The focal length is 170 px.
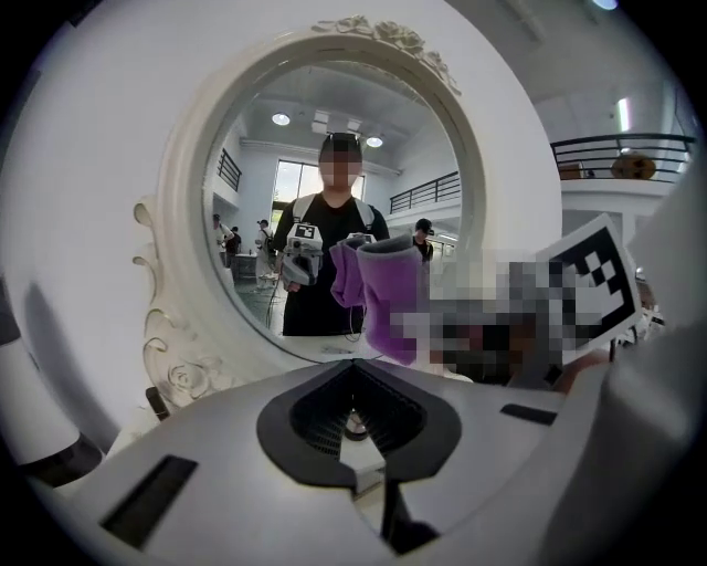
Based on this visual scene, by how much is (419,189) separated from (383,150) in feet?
6.25

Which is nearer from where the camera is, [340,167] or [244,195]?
[340,167]

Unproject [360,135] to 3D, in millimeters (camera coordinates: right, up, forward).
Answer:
(244, 4397, 4110)

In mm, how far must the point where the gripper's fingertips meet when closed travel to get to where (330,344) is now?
597

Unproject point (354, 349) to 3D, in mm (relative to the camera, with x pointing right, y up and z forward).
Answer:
(6, -270, 621)

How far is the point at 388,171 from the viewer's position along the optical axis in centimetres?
500.6

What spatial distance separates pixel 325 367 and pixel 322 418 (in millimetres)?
29

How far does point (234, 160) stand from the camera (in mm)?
3702

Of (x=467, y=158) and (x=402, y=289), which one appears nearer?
(x=402, y=289)

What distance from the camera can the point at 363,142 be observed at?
428.1 cm

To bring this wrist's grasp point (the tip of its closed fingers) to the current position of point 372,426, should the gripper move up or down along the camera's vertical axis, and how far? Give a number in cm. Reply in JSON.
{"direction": "down", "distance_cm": 3.5}

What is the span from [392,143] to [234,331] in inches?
243.64

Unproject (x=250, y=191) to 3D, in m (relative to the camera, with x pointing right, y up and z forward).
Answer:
(-3.214, 2.792, 4.402)

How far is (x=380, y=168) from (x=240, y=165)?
14.987 ft

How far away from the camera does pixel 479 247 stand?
0.934 ft

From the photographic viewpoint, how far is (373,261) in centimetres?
13.9

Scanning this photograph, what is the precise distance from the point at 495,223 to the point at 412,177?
5.44 m

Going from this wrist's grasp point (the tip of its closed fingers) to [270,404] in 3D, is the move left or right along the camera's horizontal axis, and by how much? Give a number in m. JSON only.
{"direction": "left", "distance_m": 0.042}

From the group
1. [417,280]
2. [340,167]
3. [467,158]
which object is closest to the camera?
[417,280]

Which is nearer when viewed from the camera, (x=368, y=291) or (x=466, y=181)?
(x=368, y=291)

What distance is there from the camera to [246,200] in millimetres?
4420

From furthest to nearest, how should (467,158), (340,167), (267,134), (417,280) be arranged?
(267,134), (340,167), (467,158), (417,280)

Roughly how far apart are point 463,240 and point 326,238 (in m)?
0.52

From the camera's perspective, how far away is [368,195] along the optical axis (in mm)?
5217

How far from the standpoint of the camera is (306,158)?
15.458 ft

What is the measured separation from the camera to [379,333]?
0.514ft

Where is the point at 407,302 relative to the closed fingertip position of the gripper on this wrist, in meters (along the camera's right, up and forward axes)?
(0.042, 0.033, 0.038)
